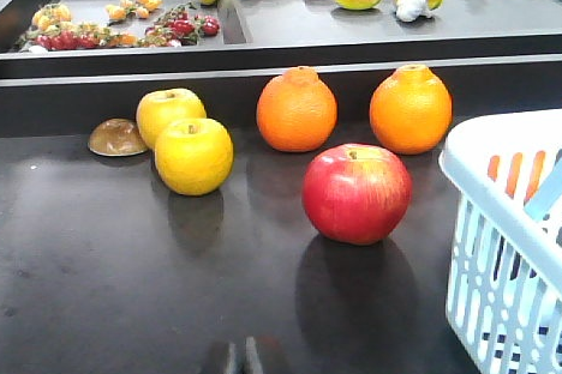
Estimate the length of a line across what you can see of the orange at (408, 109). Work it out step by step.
True span ≈ 8.9 cm
Edge pixels: (381, 82), (438, 139)
Apparent span = √((438 − 381)² + (139 − 82)²) = 81 px
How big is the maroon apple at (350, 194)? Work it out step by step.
True span ≈ 9.1 cm
Edge pixels: (303, 194), (411, 194)
Apparent span = 411 − 303 = 108 px
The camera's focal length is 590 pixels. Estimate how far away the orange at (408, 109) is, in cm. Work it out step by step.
Distance from the camera = focal length × true span ÷ apparent span = 590 × 8.9 ÷ 81 = 64.8 cm
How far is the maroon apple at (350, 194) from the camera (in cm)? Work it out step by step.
Distance from the camera = focal length × true span ÷ apparent span = 590 × 9.1 ÷ 108 = 49.7 cm
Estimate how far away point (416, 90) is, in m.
0.642
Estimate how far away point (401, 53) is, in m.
0.841
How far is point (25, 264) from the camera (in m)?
0.530
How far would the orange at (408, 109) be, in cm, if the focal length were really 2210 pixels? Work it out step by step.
Distance from the camera = focal length × true span ÷ apparent span = 2210 × 8.9 ÷ 81 = 242.8 cm
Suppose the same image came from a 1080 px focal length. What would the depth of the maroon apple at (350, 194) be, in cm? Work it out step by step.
Distance from the camera = focal length × true span ÷ apparent span = 1080 × 9.1 ÷ 108 = 91.0 cm
